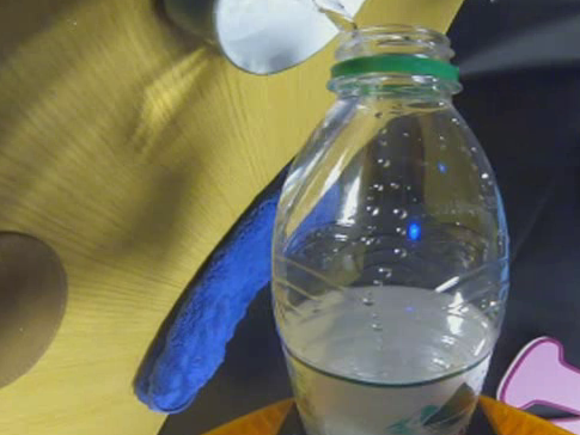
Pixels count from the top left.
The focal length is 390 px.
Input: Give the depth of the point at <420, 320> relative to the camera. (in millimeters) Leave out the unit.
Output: 86
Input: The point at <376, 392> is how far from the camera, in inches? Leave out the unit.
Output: 4
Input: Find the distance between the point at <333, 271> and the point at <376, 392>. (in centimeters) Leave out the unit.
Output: 4
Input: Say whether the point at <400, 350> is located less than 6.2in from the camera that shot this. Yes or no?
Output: yes
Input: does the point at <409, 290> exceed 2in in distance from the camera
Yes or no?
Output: yes
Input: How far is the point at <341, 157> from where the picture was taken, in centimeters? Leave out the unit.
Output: 9
